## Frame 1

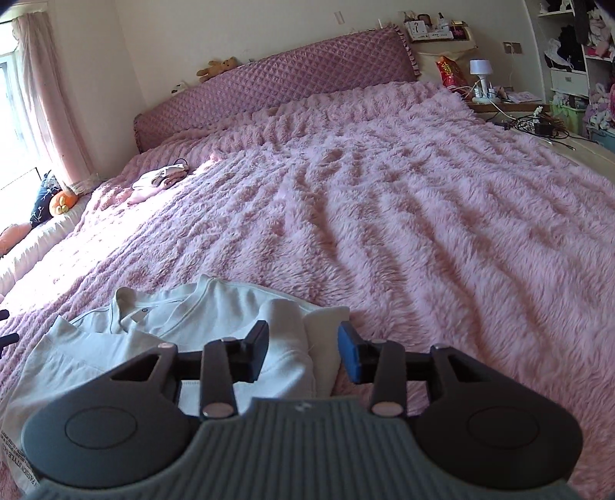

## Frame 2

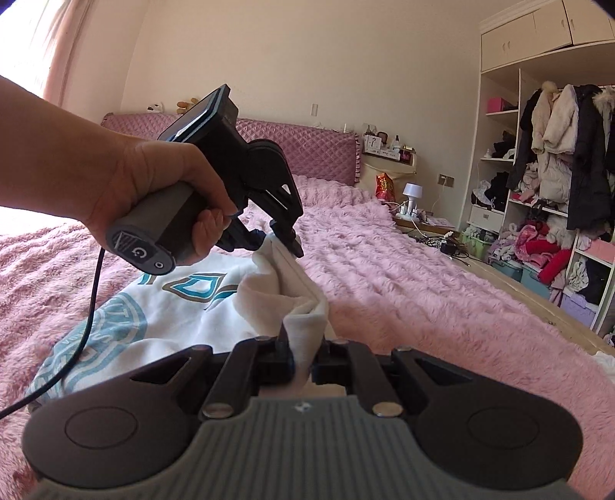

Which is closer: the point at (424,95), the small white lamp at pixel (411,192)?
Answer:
The small white lamp at pixel (411,192) is nearer the lens.
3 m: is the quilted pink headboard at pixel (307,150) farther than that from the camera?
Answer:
no
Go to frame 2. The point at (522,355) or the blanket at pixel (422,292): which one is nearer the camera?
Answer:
The point at (522,355) is closer to the camera.
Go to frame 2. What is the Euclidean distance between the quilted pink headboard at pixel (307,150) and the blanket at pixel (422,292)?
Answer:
The distance is about 1.66 m.
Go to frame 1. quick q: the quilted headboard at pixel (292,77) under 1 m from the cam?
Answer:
no
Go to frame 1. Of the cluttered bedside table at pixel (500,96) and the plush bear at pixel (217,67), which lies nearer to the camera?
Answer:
The cluttered bedside table is nearer the lens.
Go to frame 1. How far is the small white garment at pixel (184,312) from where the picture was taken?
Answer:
Roughly 0.31 m from the viewpoint.
